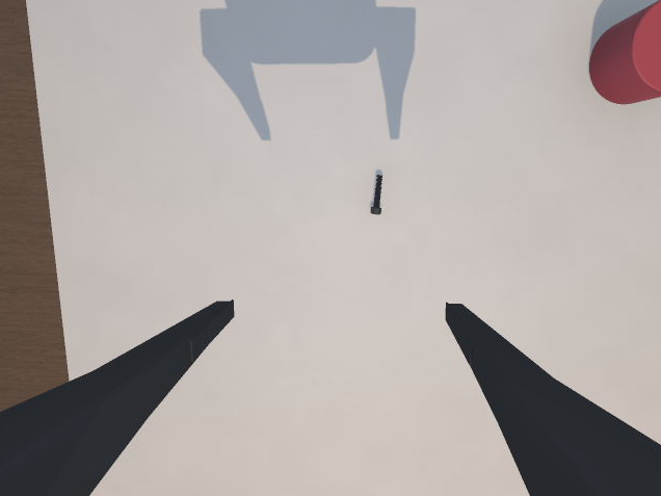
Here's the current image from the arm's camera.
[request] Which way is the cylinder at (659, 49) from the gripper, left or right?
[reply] right
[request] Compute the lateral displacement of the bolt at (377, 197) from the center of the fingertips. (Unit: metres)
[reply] 0.018 m to the right
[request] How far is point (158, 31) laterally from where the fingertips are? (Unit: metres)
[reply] 0.131 m to the left
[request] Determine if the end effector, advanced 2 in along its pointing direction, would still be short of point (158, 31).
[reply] yes
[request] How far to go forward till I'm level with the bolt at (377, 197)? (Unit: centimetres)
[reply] 11.3 cm
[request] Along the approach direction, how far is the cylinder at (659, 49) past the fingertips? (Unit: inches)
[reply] 3.4 in
